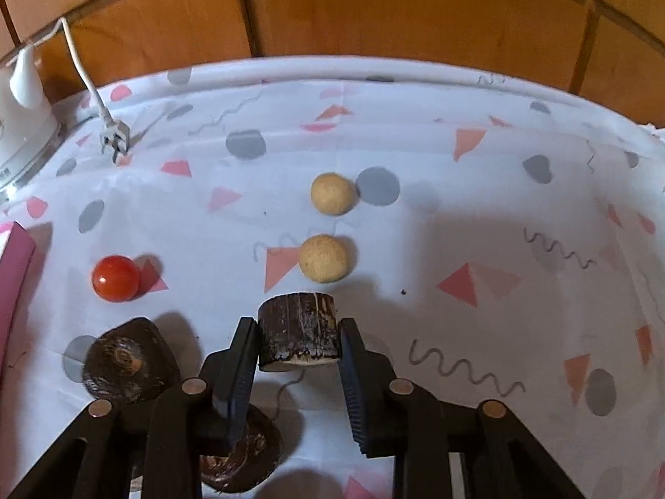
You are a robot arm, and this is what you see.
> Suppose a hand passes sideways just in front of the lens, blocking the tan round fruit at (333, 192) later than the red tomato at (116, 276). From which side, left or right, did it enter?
Left
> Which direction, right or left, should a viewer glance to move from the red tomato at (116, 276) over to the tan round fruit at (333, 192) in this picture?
Right
